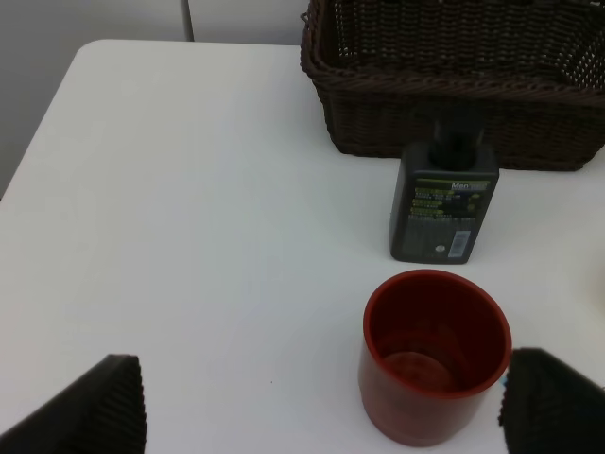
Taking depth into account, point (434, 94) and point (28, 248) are 13.3 inches apart.
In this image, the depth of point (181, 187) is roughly 19.8 inches.
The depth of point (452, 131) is 14.0 inches.
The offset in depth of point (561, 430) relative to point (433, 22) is -19.7 inches.
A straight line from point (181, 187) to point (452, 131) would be 9.8 inches long.
